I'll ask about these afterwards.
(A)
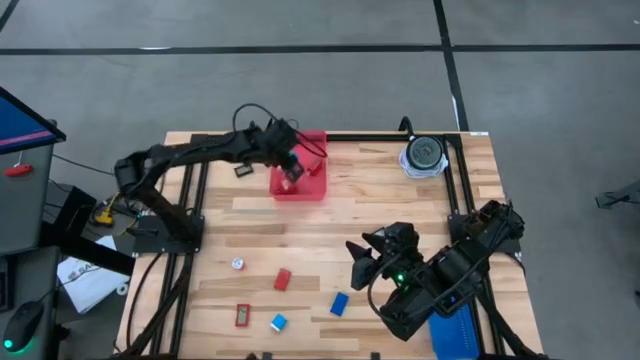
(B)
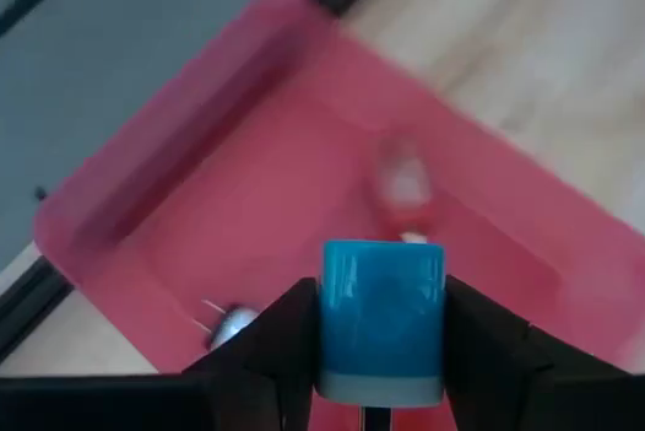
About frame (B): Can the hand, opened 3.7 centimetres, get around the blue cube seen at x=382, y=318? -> Yes.
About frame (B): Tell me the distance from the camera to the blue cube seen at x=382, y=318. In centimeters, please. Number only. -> 8.2
